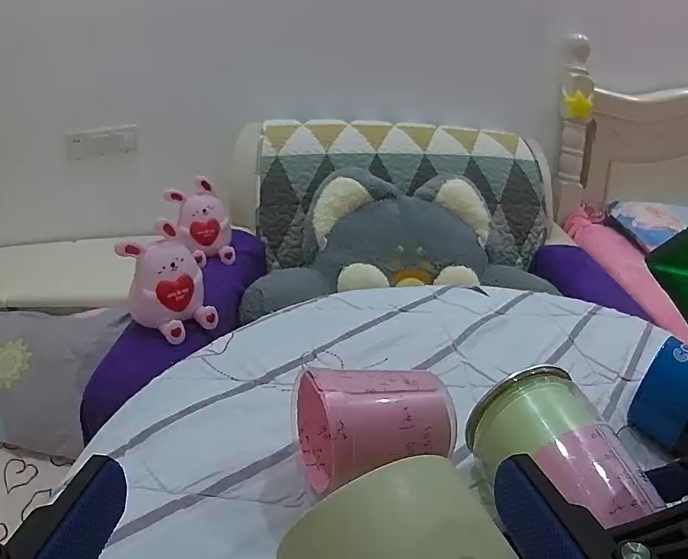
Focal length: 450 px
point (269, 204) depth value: 95.7 cm.
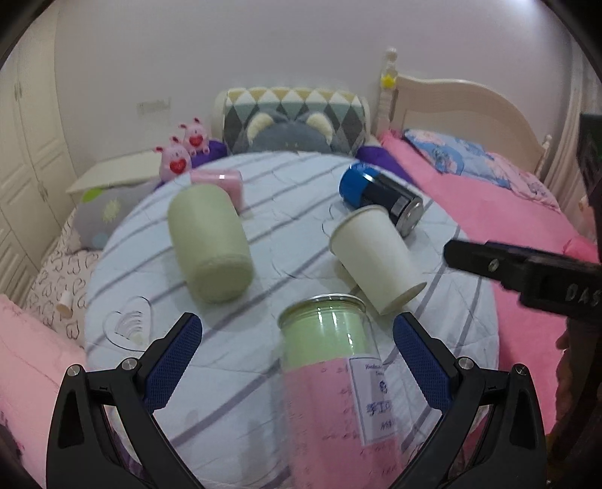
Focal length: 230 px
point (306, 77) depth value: 93.2 cm.
